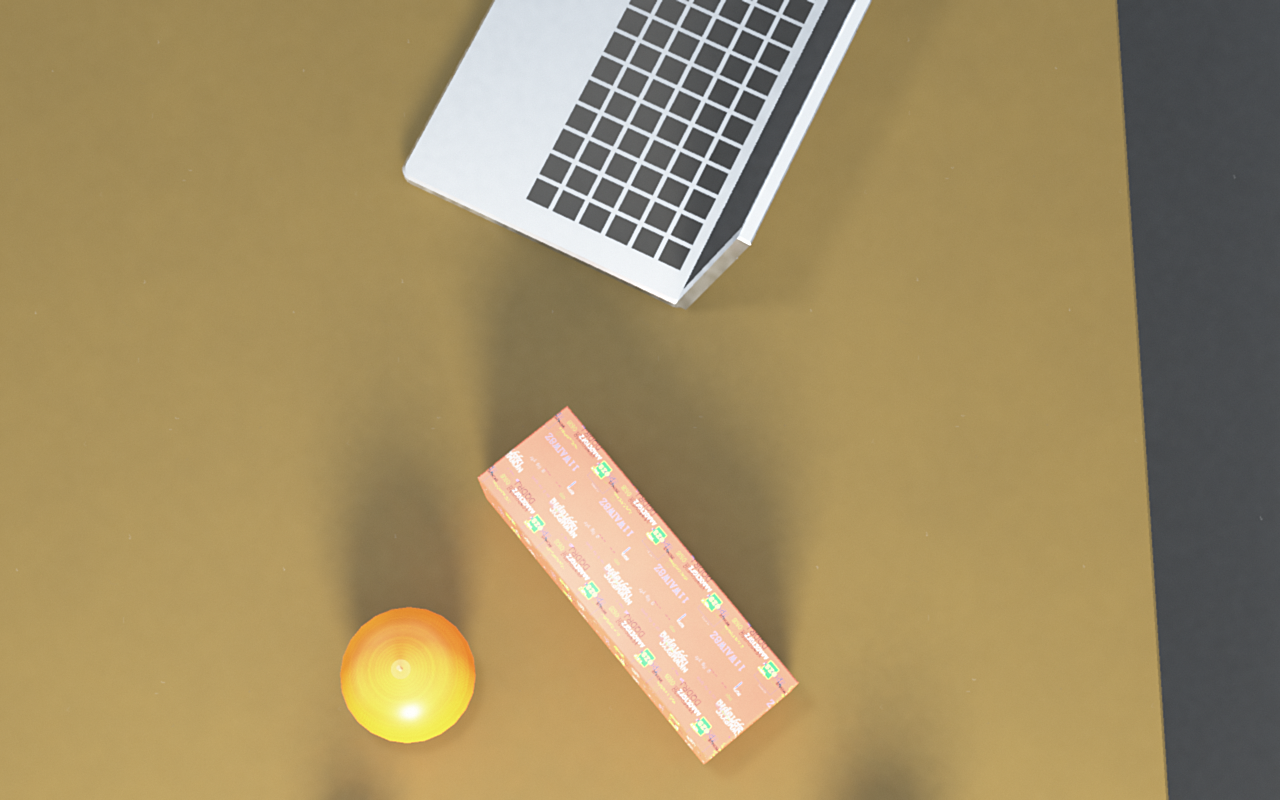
| point <607, 504> depth (from camera) | 3.7 ft |
| the box at pixel <636, 584> depth (from camera) | 3.7 ft |
| point <610, 572> distance from viewpoint | 3.7 ft |
| estimated 3D distance, the box at pixel <636, 584> to point <944, 255> | 1.0 ft |
